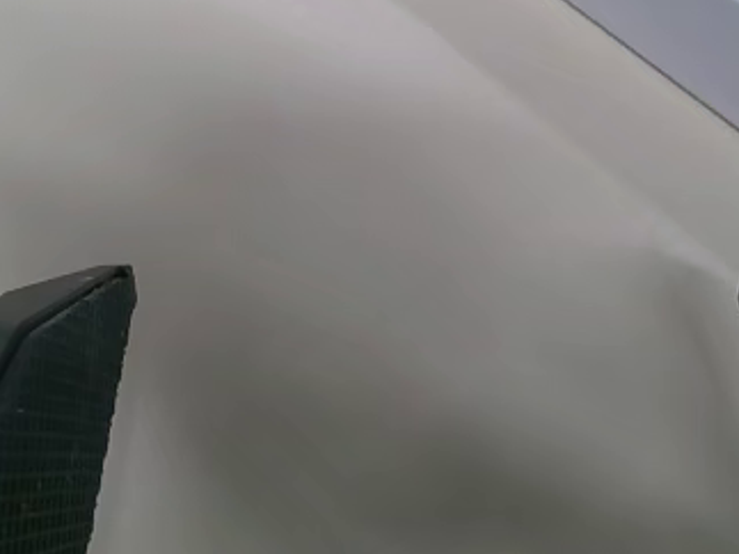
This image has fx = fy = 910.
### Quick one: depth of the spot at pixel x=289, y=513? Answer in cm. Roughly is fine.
10

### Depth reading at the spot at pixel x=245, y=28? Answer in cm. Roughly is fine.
13

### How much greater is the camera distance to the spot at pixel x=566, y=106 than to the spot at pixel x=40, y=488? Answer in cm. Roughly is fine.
6

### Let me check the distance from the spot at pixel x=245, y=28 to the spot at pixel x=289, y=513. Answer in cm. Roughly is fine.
7

